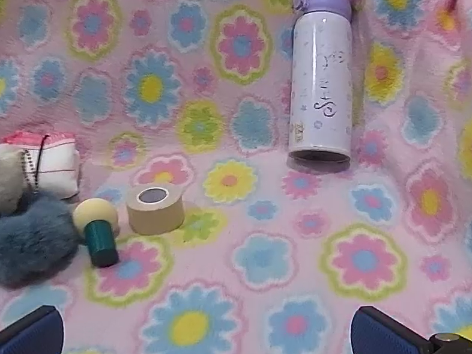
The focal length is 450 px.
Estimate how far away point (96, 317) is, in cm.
29.4
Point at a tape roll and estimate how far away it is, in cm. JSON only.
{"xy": [155, 210], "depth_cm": 36.1}
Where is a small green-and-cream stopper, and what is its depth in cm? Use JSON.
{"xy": [98, 234], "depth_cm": 34.2}
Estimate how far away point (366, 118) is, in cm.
42.8
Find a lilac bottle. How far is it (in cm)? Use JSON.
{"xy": [320, 81], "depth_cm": 41.2}
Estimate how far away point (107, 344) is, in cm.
27.3
